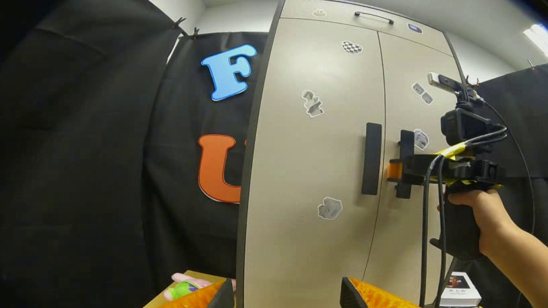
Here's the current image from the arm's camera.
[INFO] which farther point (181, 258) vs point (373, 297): point (181, 258)
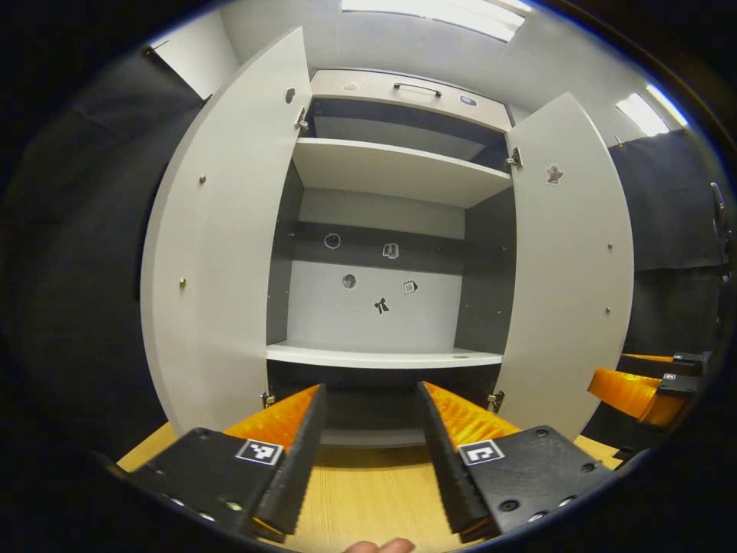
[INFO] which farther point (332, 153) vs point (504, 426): point (332, 153)
